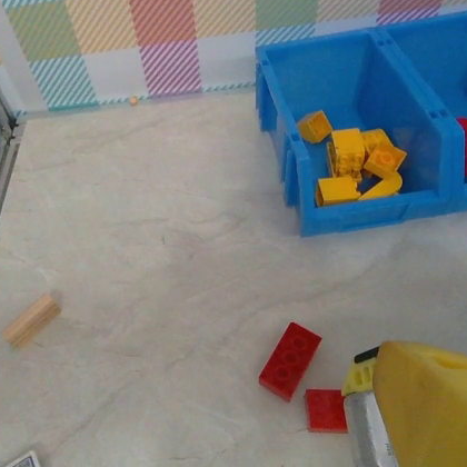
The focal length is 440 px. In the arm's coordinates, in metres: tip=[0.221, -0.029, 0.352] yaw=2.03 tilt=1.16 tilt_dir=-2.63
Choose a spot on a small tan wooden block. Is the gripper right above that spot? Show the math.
Small tan wooden block: at (40, 314)
Where the gripper would land: below the image
Gap right in the image ≈ -0.181 m
Gap up in the image ≈ 0.175 m
Image right, in the arm's axes = (cos(yaw), sin(yaw)) = (cos(2.03), sin(2.03)) = (-0.443, 0.896)
Image up, in the arm's axes = (-sin(yaw), cos(yaw)) = (-0.896, -0.443)
Move = gap right × image right + gap up × image up = -0.181 × (-0.443, 0.896) + 0.175 × (-0.896, -0.443) = (-0.077, -0.240) m
Target = tip + move = (0.221, -0.029) + (-0.077, -0.240) = (0.144, -0.269) m
Distance to move = √((-0.077)² + (-0.240)²) = 0.252 m
Lined up (within 0.02 m)? 0.252 ≥ 0.02, so no
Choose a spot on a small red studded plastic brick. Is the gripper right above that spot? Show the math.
Small red studded plastic brick: at (289, 360)
Where the gripper would land: below the image
Gap right in the image ≈ 0.068 m
Gap up in the image ≈ 0.113 m
Image right, in the arm's axes = (cos(yaw), sin(yaw)) = (cos(2.03), sin(2.03)) = (-0.443, 0.896)
Image up, in the arm's axes = (-sin(yaw), cos(yaw)) = (-0.896, -0.443)
Move = gap right × image right + gap up × image up = 0.068 × (-0.443, 0.896) + 0.113 × (-0.896, -0.443) = (-0.131, 0.011) m
Target = tip + move = (0.221, -0.029) + (-0.131, 0.011) = (0.090, -0.018) m
Distance to move = √((-0.131)² + 0.011²) = 0.131 m
Lined up (within 0.02 m)? 0.131 ≥ 0.02, so no
